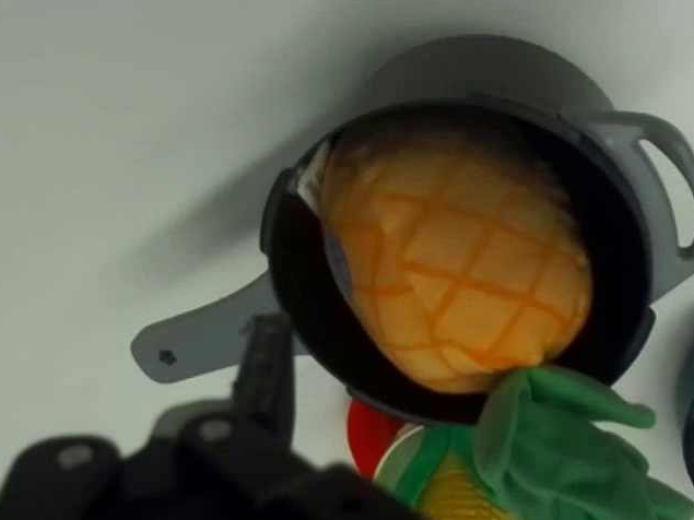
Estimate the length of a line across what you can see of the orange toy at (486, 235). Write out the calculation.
True size ≈ 7.4 cm
Opposite edges: (339, 284), (569, 209)
Size in the image = √((569 - 339)² + (284 - 209)²) = 242 px
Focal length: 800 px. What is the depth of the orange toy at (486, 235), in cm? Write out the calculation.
Distance = focal length · true size / size in the image = 800 · 7.4 / 242 = 24.5 cm
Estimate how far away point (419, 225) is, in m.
0.232
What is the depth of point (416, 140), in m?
0.243
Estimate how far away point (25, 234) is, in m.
0.354
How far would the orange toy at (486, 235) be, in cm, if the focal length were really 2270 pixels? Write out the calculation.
Distance = focal length · true size / size in the image = 2270 · 7.4 / 242 = 69.4 cm
